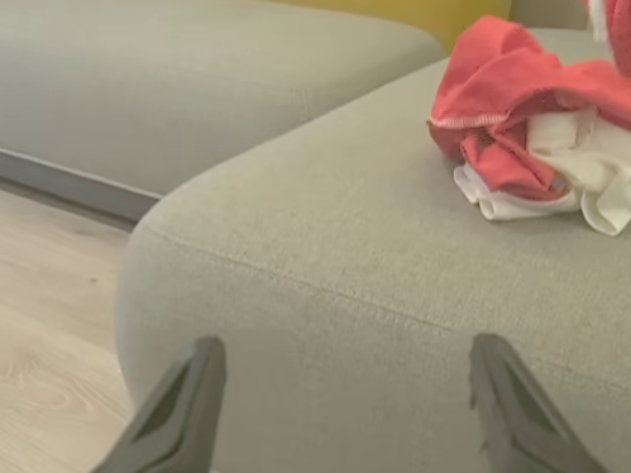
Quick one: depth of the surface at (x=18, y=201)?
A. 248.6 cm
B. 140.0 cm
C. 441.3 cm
B. 140.0 cm

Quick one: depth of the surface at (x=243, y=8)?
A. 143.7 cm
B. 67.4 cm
A. 143.7 cm

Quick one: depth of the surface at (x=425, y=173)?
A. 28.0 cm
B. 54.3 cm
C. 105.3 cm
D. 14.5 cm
B. 54.3 cm

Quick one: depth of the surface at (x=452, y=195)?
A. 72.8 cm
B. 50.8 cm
B. 50.8 cm

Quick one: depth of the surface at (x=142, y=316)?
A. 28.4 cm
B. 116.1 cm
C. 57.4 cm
C. 57.4 cm

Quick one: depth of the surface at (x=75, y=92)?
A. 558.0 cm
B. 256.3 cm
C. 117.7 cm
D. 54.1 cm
C. 117.7 cm

